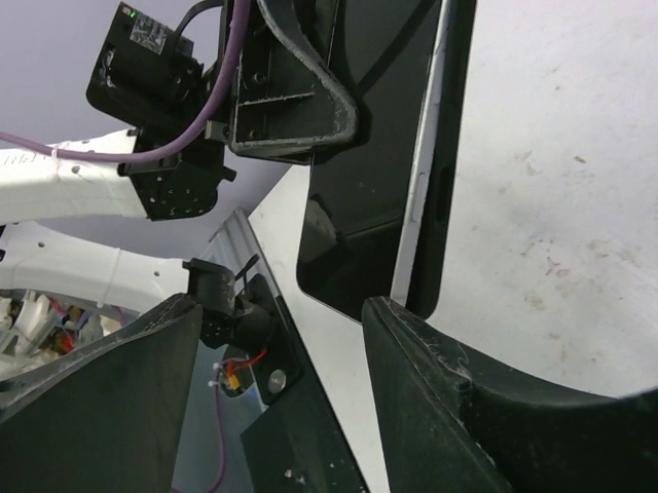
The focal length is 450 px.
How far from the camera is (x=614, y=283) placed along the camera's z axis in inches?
14.30

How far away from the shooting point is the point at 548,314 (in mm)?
386

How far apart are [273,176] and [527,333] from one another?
53.9cm

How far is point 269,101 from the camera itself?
21.9cm

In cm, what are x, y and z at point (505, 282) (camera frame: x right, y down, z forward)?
(15.9, 3.3, 42.2)

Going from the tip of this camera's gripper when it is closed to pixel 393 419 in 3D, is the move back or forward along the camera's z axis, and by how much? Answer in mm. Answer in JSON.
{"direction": "back", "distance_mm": 38}

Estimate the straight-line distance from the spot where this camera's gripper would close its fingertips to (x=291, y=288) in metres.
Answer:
0.48

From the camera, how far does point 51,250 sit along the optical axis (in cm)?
43.2

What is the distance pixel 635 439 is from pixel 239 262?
0.72m

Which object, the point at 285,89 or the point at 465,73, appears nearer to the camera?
the point at 465,73

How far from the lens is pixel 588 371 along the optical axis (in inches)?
13.69

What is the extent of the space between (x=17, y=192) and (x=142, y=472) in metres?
0.35

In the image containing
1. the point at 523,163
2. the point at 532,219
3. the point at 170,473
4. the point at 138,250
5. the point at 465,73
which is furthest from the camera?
the point at 138,250

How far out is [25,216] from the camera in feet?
1.19

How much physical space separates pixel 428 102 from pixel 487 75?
45.4 centimetres

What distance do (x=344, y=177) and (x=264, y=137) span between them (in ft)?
0.19

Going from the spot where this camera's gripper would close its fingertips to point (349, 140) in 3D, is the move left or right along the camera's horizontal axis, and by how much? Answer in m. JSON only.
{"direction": "right", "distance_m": 0.025}

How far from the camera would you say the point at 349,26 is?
19.8 cm

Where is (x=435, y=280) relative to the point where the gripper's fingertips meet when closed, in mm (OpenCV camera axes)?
(55, -5, 20)

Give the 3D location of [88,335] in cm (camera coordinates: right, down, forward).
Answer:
(-59.3, 22.0, 104.9)

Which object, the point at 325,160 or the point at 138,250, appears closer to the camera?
the point at 325,160

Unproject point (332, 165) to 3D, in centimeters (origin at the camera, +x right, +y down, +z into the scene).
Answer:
(0.1, -3.6, 20.2)

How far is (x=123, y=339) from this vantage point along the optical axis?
9.3 centimetres

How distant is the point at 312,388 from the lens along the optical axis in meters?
0.52

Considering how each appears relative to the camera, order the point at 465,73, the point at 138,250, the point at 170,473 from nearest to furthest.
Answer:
the point at 170,473 < the point at 465,73 < the point at 138,250

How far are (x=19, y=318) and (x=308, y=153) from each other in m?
1.46

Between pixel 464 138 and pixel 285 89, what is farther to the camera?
pixel 464 138
